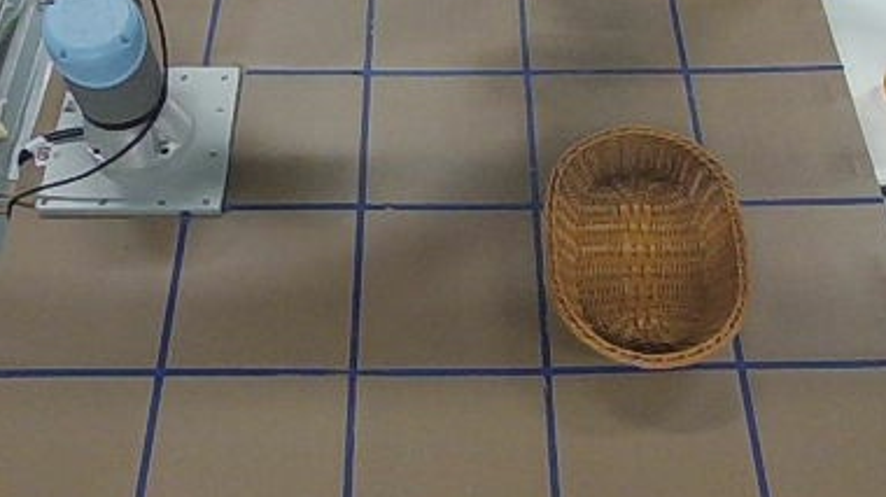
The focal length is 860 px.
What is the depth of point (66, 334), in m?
1.087
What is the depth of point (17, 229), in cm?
116.6
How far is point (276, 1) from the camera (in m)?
1.368
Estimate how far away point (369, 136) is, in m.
1.240
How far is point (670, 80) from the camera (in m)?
1.284
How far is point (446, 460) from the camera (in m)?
1.006
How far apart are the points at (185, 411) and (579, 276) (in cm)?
51.4
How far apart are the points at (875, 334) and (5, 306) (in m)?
1.109
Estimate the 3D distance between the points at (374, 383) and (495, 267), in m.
0.222
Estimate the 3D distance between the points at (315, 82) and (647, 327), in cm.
60.6
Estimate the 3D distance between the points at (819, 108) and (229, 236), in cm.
86.5
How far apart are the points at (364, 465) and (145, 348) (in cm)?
31.8
